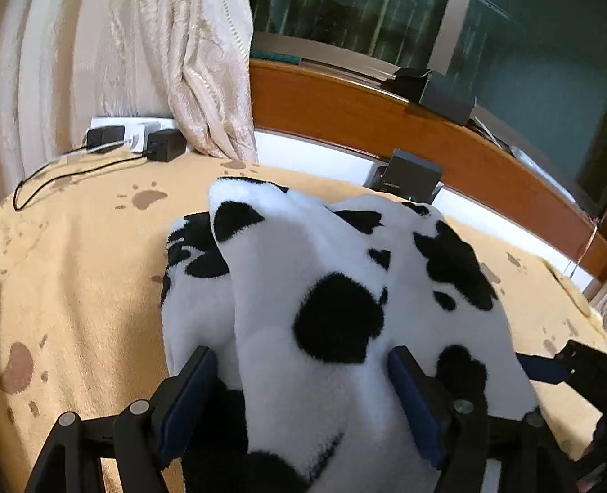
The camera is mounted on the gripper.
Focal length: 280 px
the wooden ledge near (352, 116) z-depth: 38.4 cm
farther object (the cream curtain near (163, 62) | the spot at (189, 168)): the spot at (189, 168)
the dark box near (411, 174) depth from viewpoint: 40.4 cm
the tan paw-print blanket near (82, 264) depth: 18.2 cm
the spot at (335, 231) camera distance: 13.7 cm
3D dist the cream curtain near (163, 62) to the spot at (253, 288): 35.1 cm
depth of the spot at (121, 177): 30.5 cm
